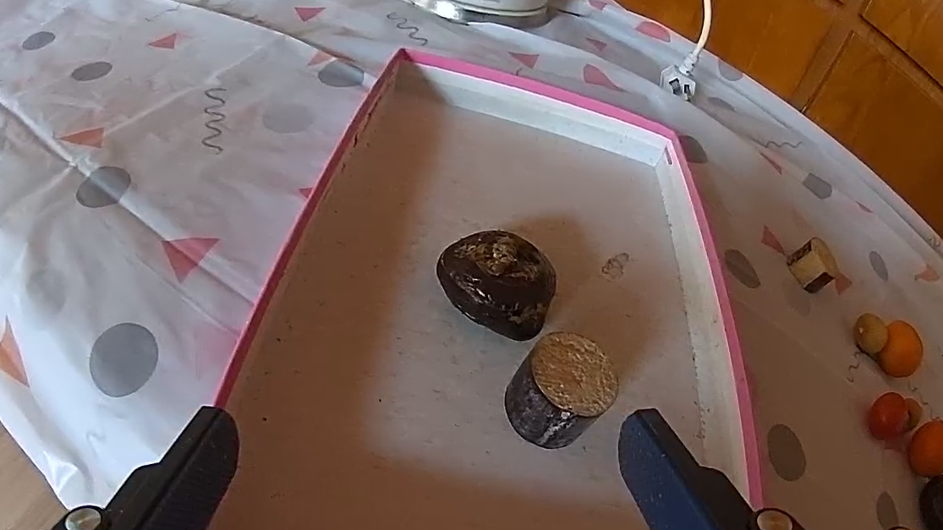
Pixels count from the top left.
Would the gripper, opening to 2 cm, be too small for the dark wrinkled fruit seen at (499, 281)? Answer yes or no.
yes
In camera terms, the target is the pink-rimmed tray seen at (386, 506): what left/right, up/down and forward/back move should the dark wrinkled fruit seen at (499, 281) make to get there? I need it in cm.
left 4.0 cm, down 7.1 cm and back 3.8 cm
